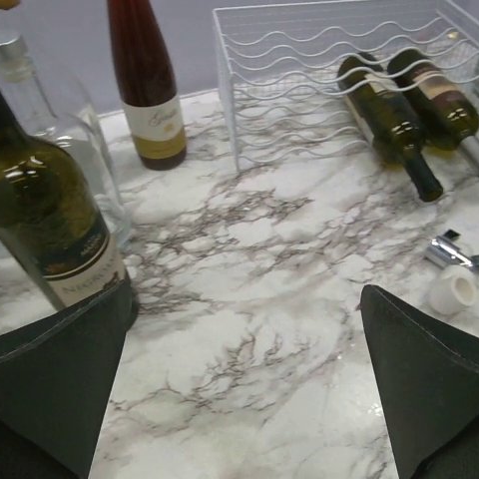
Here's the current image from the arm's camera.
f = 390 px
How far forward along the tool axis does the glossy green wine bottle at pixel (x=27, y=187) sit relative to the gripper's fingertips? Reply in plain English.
Counting only the direction the gripper points, the glossy green wine bottle at pixel (x=27, y=187) is ahead of the jaw tips by 4.3 in.
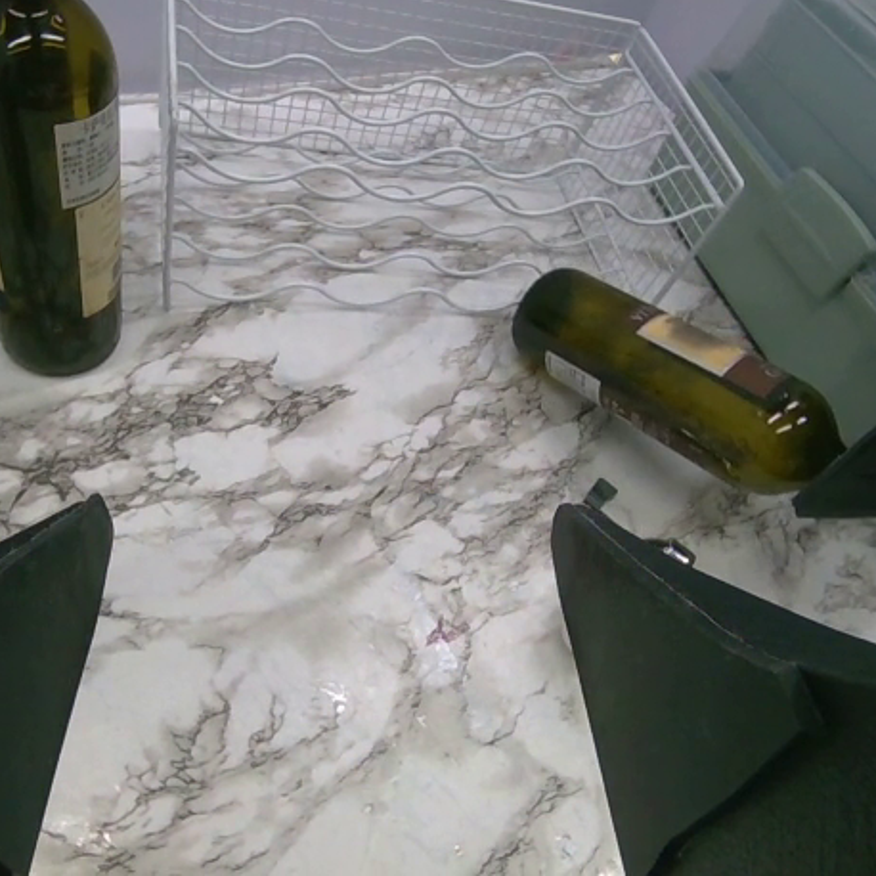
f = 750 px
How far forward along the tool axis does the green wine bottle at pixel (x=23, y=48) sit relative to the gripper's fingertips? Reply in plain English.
Counting only the direction the gripper points, the green wine bottle at pixel (x=23, y=48) is ahead of the jaw tips by 9.2 in.
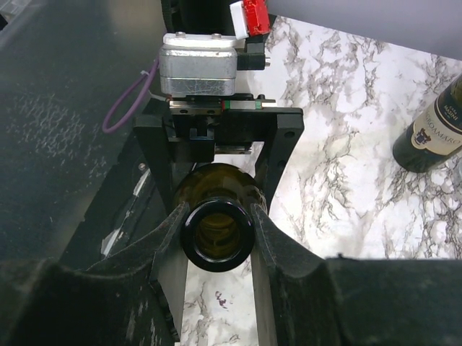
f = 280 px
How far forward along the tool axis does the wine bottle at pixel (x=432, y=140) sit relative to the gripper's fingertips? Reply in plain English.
Counting only the direction the gripper points, the wine bottle at pixel (x=432, y=140) is ahead of the jaw tips by 8.2 in.
